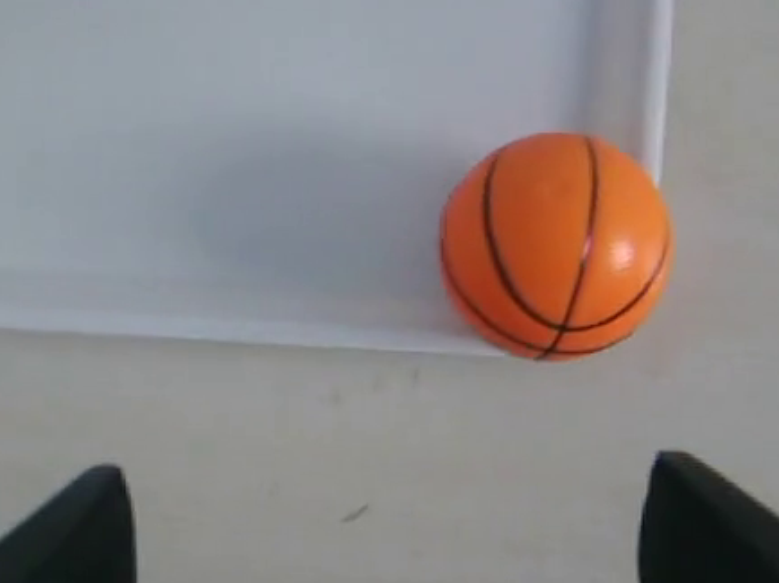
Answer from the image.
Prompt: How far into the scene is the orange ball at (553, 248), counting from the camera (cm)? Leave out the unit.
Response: 20.8

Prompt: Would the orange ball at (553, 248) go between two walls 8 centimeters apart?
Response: yes

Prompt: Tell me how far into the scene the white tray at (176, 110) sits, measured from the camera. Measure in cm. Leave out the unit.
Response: 28.9

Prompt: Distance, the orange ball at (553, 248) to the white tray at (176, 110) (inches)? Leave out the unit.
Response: 5.6

